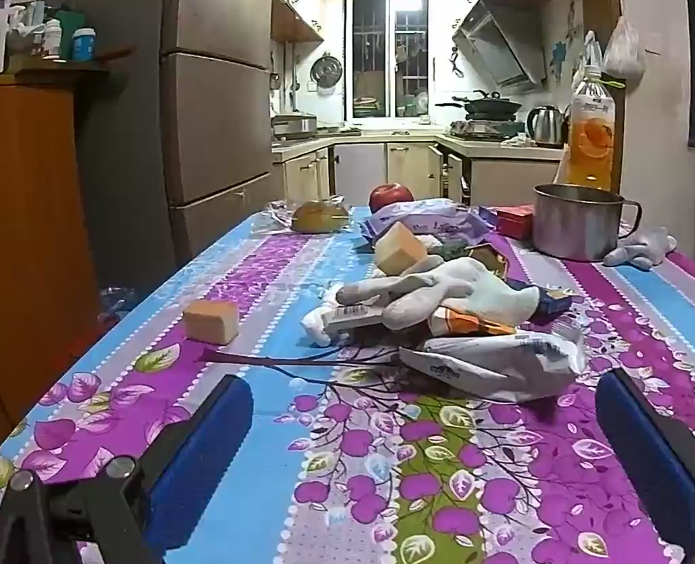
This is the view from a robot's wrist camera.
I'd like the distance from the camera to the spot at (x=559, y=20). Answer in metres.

1.635 m

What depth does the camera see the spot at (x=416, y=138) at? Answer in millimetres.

2984 mm

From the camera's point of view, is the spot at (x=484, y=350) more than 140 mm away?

yes

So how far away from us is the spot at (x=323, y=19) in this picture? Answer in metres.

3.023 m

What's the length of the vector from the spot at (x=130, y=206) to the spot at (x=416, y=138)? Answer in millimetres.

2501 mm

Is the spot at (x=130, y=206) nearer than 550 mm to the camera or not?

no

